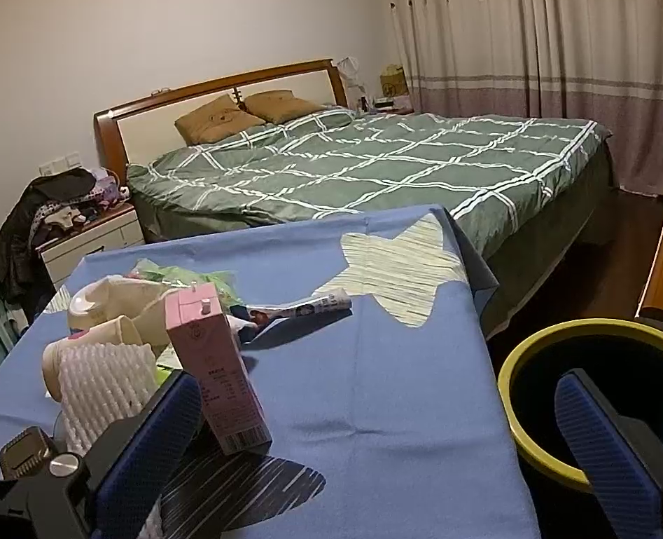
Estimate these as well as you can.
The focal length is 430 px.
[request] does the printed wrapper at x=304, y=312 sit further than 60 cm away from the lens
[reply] nope
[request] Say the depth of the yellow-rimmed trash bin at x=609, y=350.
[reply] The yellow-rimmed trash bin at x=609, y=350 sits about 41.8 cm away.
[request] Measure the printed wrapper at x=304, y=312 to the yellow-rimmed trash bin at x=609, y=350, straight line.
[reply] roughly 35.2 cm
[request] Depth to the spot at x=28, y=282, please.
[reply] Looks like 184.3 cm.
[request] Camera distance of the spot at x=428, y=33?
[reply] Estimated at 314.6 cm.
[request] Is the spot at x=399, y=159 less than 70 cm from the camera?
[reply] nope
